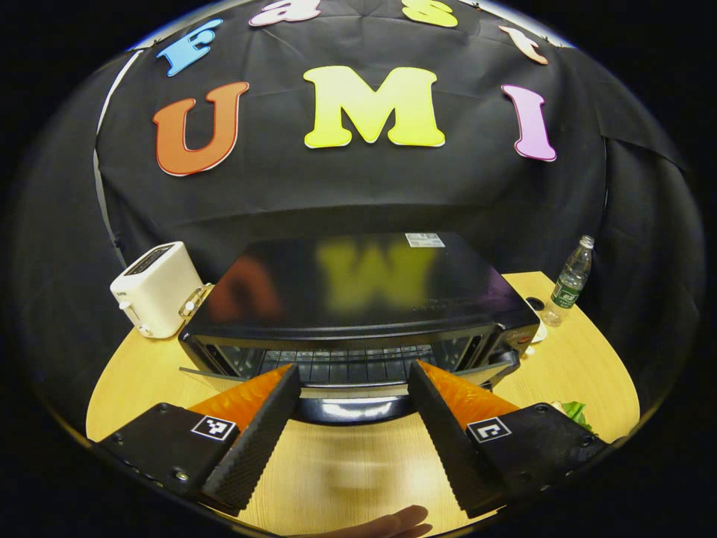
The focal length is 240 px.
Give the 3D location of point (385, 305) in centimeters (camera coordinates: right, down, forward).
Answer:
(2.0, 3.2, 18.0)

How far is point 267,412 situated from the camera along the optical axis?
86 mm

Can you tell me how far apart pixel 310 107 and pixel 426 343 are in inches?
21.76

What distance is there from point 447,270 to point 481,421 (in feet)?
0.572

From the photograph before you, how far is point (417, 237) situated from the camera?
0.293 meters

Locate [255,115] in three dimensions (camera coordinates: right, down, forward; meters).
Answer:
(-0.236, -0.402, 0.401)

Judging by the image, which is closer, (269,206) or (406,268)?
(406,268)

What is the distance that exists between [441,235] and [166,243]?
699 millimetres

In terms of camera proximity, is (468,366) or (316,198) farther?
(316,198)

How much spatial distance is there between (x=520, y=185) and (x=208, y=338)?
0.714 m

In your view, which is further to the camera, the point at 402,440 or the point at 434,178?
the point at 434,178

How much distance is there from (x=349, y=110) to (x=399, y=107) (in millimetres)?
113

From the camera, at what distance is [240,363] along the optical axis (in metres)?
0.217

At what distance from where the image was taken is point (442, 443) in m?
0.073

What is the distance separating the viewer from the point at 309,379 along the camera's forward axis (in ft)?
0.854

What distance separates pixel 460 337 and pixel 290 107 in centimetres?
57.8

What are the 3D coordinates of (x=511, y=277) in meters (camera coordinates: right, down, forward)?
(0.377, 0.022, 0.504)

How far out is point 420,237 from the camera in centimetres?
29.3

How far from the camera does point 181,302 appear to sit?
0.395 meters

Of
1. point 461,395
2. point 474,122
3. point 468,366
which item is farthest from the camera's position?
point 474,122

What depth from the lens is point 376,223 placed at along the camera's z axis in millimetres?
533

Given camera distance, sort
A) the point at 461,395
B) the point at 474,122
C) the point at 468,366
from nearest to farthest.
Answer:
the point at 461,395, the point at 468,366, the point at 474,122

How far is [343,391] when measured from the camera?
0.463 ft
